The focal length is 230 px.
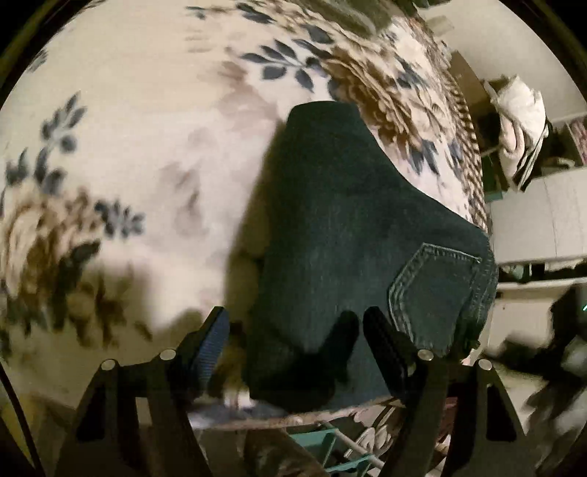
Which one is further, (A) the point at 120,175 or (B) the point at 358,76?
(B) the point at 358,76

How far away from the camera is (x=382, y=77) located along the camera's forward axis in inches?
8.26

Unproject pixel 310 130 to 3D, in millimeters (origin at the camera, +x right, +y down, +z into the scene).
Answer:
(10, -76, 133)

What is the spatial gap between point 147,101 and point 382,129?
0.20 meters

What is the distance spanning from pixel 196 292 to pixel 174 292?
0.01m

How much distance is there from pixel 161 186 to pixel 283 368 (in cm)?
12.2

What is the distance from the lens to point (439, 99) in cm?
29.5

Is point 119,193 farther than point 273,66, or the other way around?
point 273,66

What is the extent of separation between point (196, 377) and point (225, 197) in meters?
0.10

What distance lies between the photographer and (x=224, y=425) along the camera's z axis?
0.13 metres

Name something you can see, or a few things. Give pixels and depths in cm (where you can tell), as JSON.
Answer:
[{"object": "back pocket", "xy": [433, 290]}, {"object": "floral blanket", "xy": [128, 147], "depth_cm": 9.8}]

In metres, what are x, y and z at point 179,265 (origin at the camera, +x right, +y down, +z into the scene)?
(-0.073, 0.012, 0.129)

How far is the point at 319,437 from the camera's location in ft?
1.81

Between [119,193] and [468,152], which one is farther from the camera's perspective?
[468,152]

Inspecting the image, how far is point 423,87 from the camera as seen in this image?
0.27 metres

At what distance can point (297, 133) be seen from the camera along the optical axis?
133mm

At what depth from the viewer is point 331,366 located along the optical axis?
0.348 ft

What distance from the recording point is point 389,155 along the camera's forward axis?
187 mm
